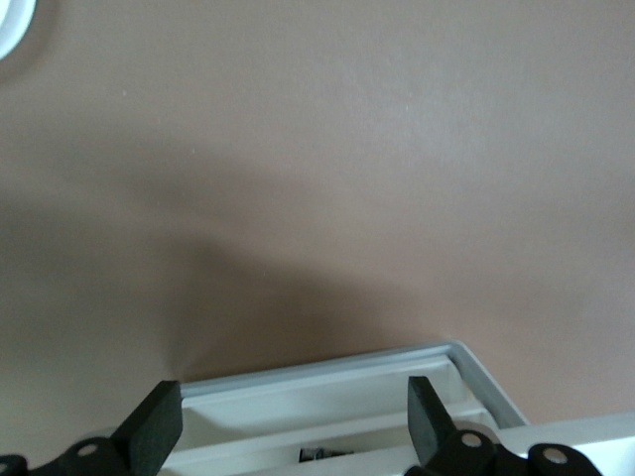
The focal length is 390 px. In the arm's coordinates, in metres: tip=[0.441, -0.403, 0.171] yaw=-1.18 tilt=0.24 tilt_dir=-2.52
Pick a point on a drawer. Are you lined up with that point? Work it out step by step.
Drawer: pixel (347, 392)
Spot straight below the gripper: (296, 250)
Gap right in the picture ≈ 0.041 m
Gap up in the picture ≈ -0.127 m
Picture right, in the arm's axes = (cos(yaw), sin(yaw)) = (cos(-1.18), sin(-1.18)) = (0.381, -0.925)
Picture up, in the arm's axes = (-sin(yaw), cos(yaw)) = (0.925, 0.381)
Move = gap right * picture right + gap up * picture up = 0.041 * (0.381, -0.925) + (-0.127) * (0.925, 0.381) = (-0.102, -0.086) m
Goal = tip + move = (0.441, -0.403) + (-0.102, -0.086) = (0.339, -0.489) m
Distance to move = sqrt((-0.102)^2 + (-0.086)^2) = 0.133 m
Lined up (within 0.02 m)? 0.133 >= 0.02, so no
